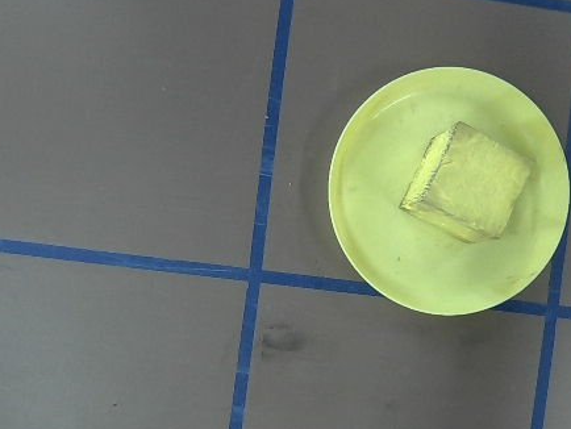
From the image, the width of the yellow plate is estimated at 7 inches.
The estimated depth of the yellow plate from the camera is 19 inches.
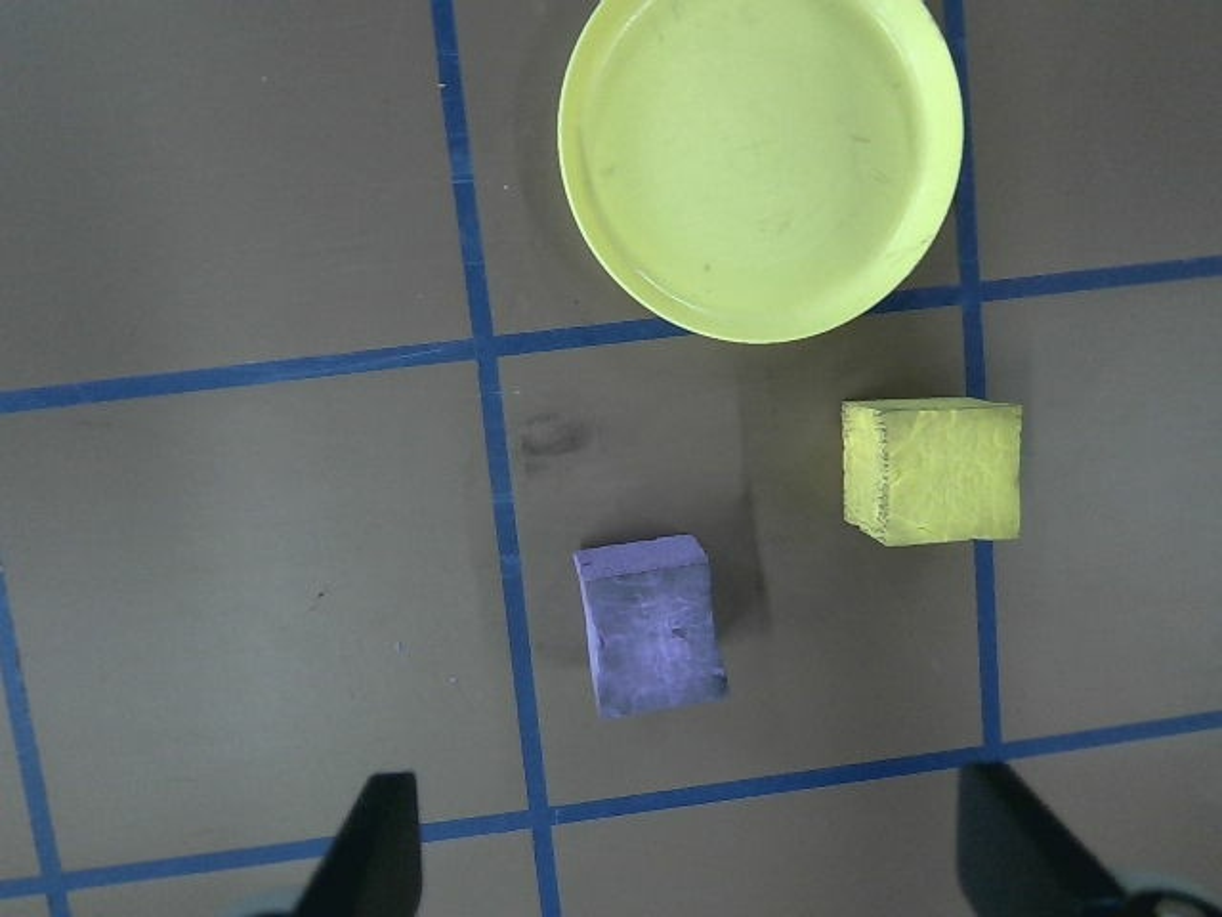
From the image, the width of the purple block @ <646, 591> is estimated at 2 inches.
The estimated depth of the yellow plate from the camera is 16 inches.
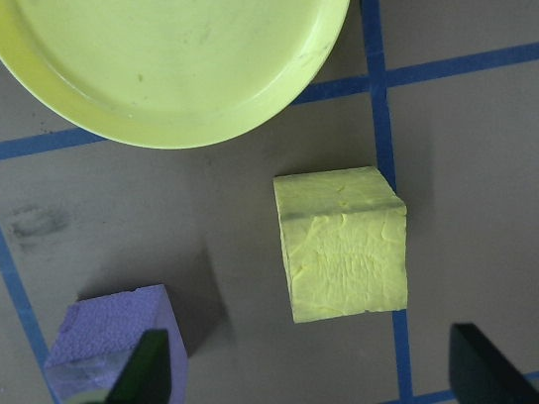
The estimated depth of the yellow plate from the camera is 10 inches.
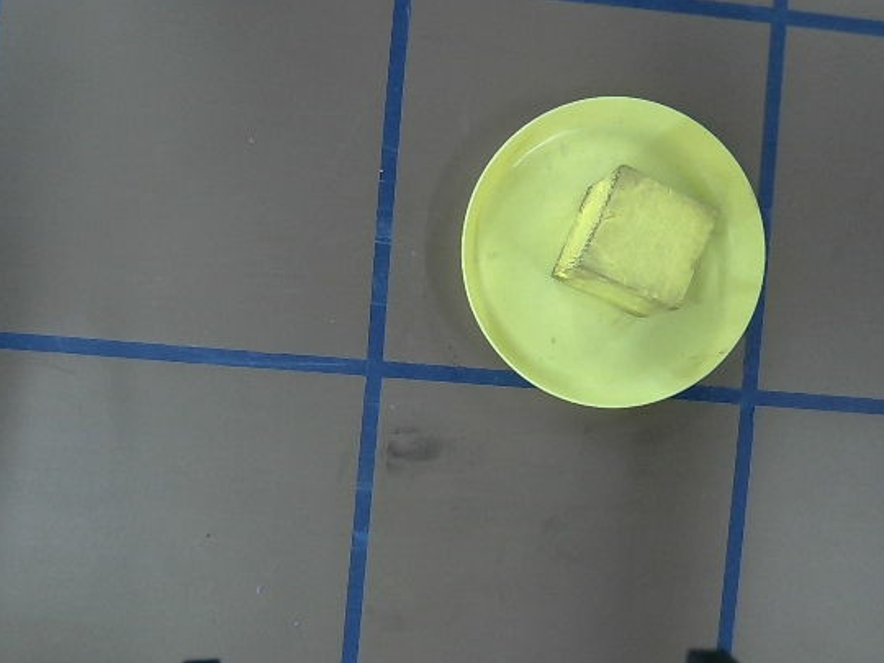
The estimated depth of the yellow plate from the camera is 18 inches.
